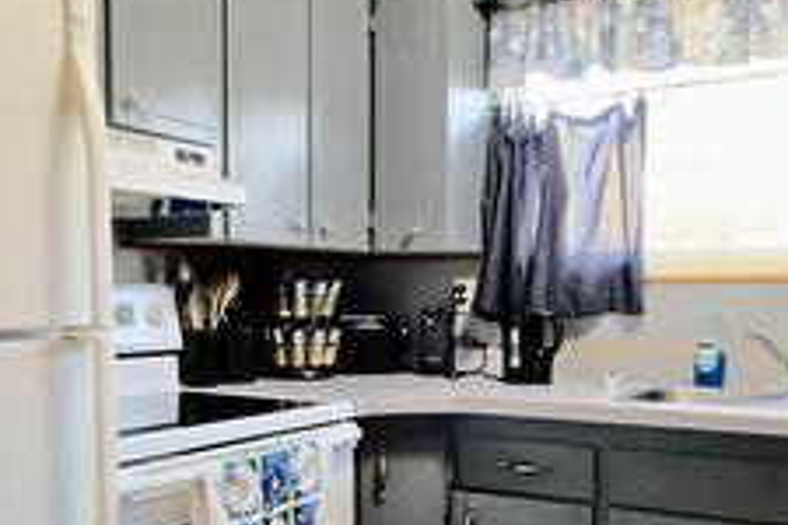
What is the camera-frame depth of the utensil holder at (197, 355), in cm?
230.9
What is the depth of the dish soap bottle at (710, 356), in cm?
240.8
